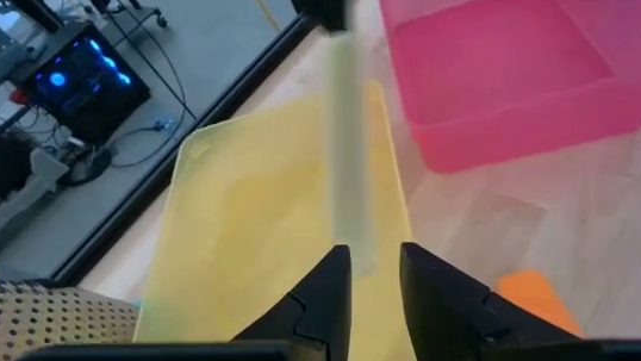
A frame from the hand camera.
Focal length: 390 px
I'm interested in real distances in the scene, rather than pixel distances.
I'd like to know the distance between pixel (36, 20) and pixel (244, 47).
1.7 meters.
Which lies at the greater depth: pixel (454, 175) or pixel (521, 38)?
Pixel (521, 38).
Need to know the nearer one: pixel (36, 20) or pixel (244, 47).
Pixel (244, 47).
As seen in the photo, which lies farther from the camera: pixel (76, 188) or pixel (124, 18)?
Pixel (124, 18).
